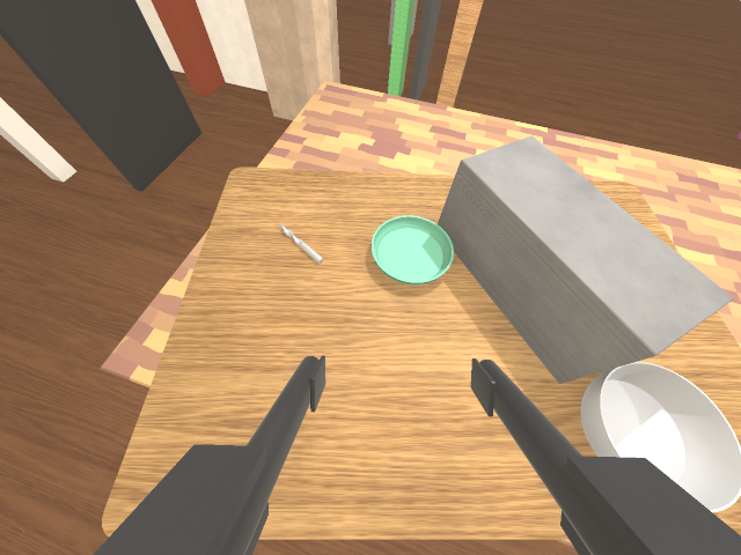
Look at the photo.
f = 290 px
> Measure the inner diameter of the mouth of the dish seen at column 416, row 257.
9.1 centimetres
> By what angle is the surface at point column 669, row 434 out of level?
0°
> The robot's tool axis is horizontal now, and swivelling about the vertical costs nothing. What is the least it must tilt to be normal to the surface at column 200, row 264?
89°
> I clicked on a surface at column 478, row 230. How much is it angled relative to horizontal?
90°
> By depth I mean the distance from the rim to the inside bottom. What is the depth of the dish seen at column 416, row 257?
1.4 centimetres
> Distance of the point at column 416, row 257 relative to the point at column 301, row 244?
13.7 centimetres
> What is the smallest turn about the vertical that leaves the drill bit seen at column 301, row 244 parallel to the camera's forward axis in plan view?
51°
